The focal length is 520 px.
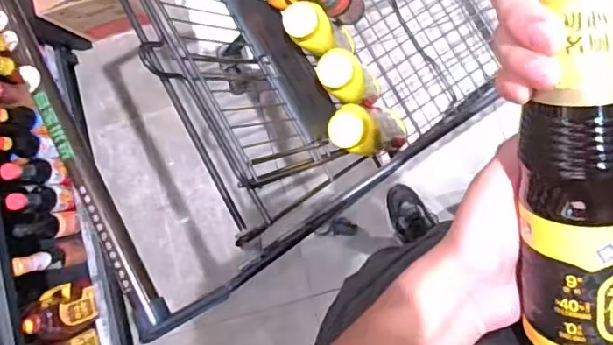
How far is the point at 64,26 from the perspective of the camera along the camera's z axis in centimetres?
127.7

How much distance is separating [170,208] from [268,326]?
45.1cm

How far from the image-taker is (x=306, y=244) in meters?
1.358

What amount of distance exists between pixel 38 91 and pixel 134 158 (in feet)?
3.090

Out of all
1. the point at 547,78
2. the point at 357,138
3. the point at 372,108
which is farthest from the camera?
the point at 372,108

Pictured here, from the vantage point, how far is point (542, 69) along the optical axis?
0.224 meters

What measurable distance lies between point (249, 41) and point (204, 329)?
97.6 cm

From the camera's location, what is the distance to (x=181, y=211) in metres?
1.434

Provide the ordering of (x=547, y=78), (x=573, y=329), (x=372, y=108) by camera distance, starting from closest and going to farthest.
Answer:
(x=547, y=78)
(x=573, y=329)
(x=372, y=108)

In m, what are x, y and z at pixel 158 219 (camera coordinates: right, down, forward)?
(-0.391, 0.118, 1.421)

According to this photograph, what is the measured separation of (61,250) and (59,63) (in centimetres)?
46.0

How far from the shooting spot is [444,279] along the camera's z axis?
0.297m

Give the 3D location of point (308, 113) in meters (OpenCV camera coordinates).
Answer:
(0.005, -0.092, 0.777)

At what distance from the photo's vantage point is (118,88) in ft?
4.727

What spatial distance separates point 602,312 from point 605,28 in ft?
0.459

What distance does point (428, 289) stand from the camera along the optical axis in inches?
11.84

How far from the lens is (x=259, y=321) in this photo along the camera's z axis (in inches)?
61.12

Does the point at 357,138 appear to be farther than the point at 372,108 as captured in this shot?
No

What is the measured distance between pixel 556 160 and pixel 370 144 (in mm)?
523

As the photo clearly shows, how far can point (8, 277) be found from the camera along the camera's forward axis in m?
1.070

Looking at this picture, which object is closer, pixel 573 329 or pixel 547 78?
pixel 547 78

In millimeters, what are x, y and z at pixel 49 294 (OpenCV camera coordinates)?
(-563, 262, 1197)
